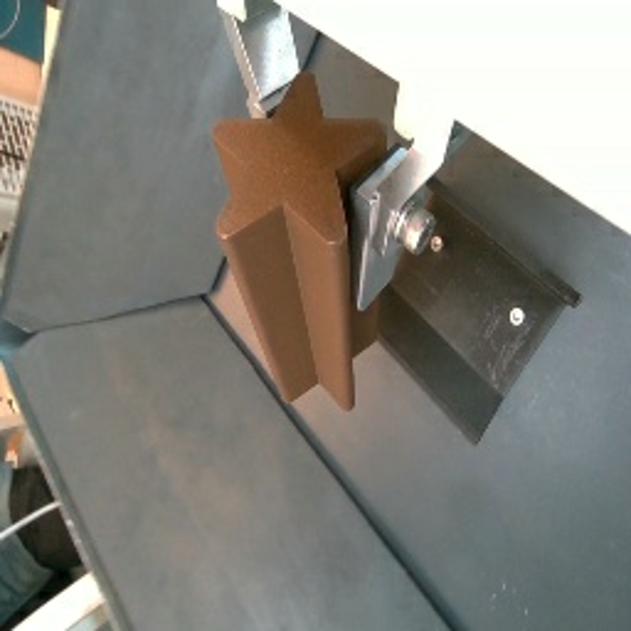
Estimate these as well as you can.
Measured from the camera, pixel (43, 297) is 0.44 metres away.
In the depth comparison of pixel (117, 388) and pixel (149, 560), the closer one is pixel (149, 560).
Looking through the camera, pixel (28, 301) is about 0.44 metres away.
